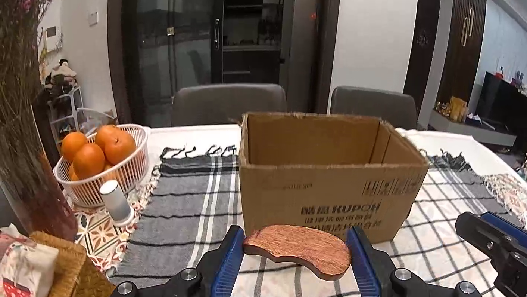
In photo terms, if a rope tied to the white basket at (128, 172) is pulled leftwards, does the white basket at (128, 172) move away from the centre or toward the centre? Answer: away from the centre
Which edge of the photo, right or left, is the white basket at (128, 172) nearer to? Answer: left
